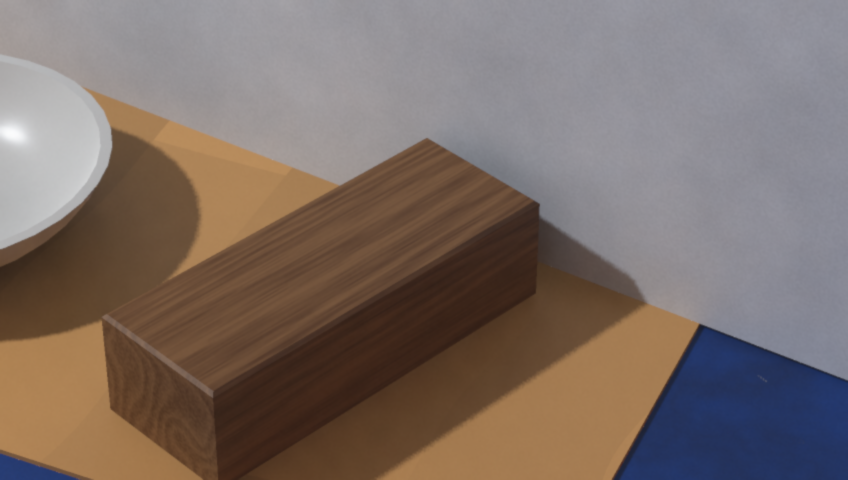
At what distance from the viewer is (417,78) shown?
60.2 centimetres

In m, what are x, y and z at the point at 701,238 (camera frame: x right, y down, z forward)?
(0.067, 0.000, 0.578)

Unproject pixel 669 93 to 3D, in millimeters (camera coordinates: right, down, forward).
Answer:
(58, -34, 560)

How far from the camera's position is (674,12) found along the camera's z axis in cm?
54.7

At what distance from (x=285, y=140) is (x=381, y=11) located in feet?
0.196

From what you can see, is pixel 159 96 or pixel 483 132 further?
pixel 159 96

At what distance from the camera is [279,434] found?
0.548 m

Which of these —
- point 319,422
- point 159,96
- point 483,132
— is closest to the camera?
point 319,422

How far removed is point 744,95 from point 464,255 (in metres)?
0.077

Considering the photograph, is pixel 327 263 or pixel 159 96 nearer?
pixel 327 263

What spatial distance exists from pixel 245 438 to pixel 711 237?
0.124 meters

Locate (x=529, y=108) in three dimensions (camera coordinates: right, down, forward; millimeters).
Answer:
(26, -32, 587)

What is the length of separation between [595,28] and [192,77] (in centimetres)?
13.5

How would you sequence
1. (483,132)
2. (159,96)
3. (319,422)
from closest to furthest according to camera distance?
(319,422), (483,132), (159,96)

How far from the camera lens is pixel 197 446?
0.540 meters

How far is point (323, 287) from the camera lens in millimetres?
555

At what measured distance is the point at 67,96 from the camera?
0.635 meters

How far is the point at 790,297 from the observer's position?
1.876 feet

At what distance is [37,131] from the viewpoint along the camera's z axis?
2.097ft

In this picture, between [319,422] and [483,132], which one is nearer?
[319,422]

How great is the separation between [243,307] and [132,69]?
0.440ft

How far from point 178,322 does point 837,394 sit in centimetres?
15.9

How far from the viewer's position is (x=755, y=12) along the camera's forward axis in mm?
534
